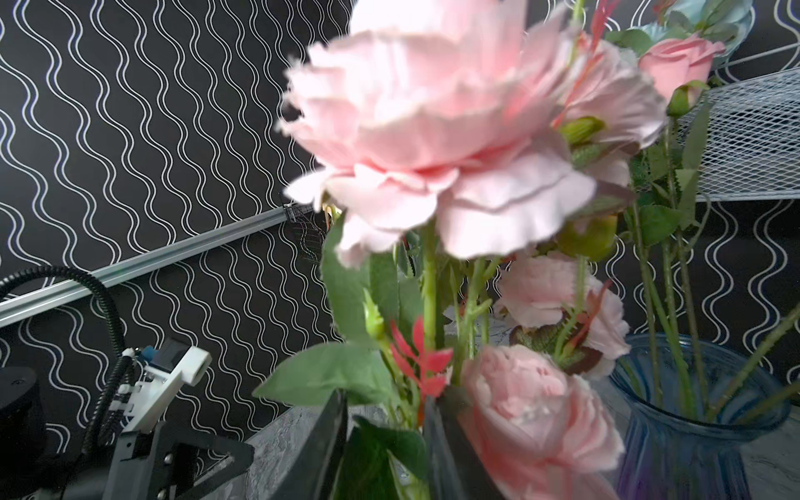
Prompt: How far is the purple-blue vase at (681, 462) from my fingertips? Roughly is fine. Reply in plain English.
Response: The fingertips are 30 cm from the purple-blue vase at (681, 462).

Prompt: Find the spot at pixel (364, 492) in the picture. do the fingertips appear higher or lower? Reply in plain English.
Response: The fingertips are higher in the picture.

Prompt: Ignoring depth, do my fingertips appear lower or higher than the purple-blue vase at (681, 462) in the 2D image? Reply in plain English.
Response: The fingertips are higher in the 2D image.

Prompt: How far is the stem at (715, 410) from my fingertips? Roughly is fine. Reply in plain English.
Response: The fingertips are 30 cm from the stem at (715, 410).

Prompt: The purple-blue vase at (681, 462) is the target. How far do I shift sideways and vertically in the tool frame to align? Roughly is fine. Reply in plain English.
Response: The alignment correction needed for the purple-blue vase at (681, 462) in the gripper's own frame is 24 cm right and 17 cm down.

